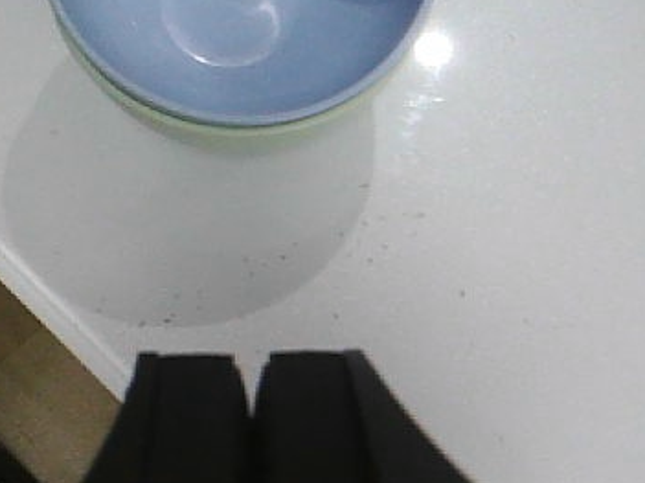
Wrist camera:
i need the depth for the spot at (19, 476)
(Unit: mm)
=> 1067 mm
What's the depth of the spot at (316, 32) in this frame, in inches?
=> 14.0 in
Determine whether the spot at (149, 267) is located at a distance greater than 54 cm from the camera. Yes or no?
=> no
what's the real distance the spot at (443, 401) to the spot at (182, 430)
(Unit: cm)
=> 24.7 cm
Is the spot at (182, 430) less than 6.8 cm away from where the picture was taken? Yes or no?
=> no
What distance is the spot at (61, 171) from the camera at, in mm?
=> 346 mm
